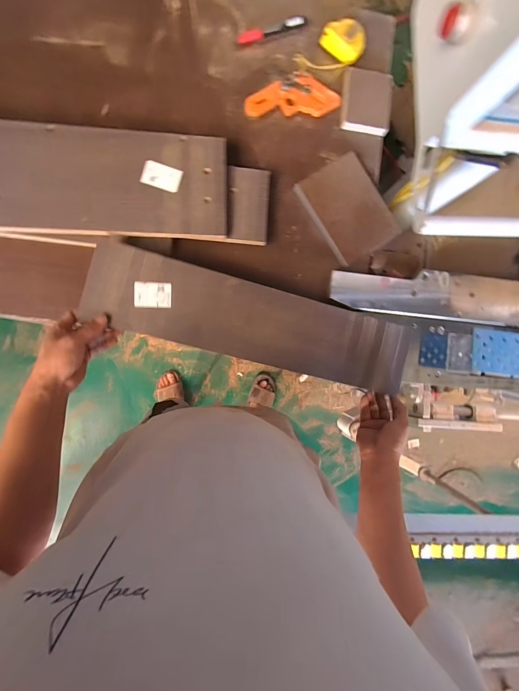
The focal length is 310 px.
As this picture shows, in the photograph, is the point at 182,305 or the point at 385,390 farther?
the point at 385,390

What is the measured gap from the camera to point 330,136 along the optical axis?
0.631m

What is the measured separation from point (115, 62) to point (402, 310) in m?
0.732

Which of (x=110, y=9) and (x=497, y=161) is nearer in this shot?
(x=497, y=161)

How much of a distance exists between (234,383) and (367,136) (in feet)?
3.498

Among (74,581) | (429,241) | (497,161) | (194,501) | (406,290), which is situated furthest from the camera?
(429,241)

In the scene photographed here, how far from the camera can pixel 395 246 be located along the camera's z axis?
1.079 metres

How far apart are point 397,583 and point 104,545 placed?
0.400 m

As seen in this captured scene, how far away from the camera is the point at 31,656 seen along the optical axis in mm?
165

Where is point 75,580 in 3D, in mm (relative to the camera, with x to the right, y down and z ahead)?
(-120, 155, 202)

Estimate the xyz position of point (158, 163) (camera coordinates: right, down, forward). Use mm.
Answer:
(-176, -318, 538)

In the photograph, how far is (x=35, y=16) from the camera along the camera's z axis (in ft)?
1.895

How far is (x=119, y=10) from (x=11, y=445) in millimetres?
797

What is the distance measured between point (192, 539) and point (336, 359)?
0.402 meters

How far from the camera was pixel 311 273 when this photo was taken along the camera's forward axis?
2.042 feet

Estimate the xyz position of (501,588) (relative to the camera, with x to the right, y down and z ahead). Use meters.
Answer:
(1.264, 1.266, 1.593)

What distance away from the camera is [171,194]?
1.769 feet

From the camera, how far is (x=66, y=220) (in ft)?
1.731

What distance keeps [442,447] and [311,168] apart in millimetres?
1520

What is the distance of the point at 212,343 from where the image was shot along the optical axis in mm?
540

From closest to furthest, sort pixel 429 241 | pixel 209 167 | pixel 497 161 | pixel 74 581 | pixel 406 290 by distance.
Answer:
pixel 74 581 → pixel 497 161 → pixel 209 167 → pixel 406 290 → pixel 429 241

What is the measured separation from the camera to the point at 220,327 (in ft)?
1.788

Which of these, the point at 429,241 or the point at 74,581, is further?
the point at 429,241
